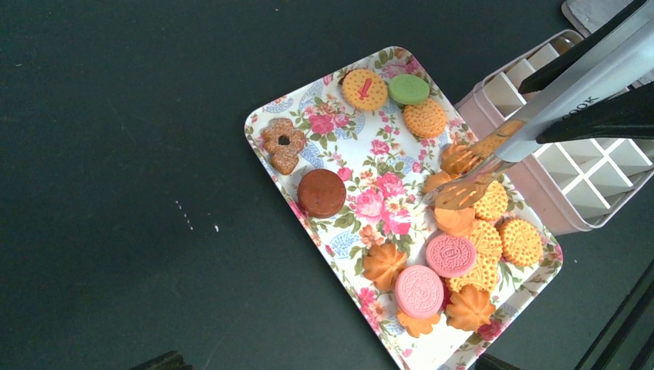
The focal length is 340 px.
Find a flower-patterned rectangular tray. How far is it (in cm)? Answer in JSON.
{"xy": [362, 144], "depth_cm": 34.2}
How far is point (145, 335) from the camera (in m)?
0.255
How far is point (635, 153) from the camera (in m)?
0.364
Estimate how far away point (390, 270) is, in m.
0.296
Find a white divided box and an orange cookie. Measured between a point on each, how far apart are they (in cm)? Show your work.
White divided box: pixel (595, 169), depth: about 34.3 cm
Orange cookie: pixel (364, 86), depth: about 34.7 cm
Difference in the image plane: about 25.4 cm
Depth difference = 34.7 - 34.3 = 0.4 cm
Straight-line distance = sqrt(difference in the image plane^2 + depth difference^2) = sqrt(25.4^2 + 0.4^2) = 25.4 cm
